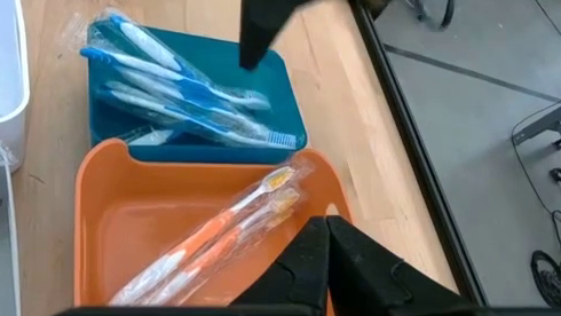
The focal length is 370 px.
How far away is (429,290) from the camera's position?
0.061m

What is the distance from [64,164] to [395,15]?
2794mm

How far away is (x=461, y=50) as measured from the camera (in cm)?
286.4

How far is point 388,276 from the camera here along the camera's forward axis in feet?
0.218

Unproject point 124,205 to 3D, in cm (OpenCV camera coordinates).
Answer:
(-13.0, 4.0, 30.9)

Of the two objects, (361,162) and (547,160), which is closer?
(361,162)

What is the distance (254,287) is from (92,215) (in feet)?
0.824

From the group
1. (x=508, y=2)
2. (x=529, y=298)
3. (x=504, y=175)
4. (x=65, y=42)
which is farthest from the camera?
(x=508, y=2)

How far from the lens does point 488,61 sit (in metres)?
2.976

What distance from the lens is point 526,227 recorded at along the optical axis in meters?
2.008

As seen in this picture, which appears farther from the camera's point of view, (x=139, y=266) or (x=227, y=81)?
(x=227, y=81)

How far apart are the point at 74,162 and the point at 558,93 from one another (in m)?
4.001

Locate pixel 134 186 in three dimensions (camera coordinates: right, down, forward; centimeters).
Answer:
(-11.8, 2.3, 30.1)

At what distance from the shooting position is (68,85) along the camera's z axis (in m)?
0.349

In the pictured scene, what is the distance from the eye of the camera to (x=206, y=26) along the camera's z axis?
0.470 meters

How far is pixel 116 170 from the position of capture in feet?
0.902

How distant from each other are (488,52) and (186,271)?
11.386 feet
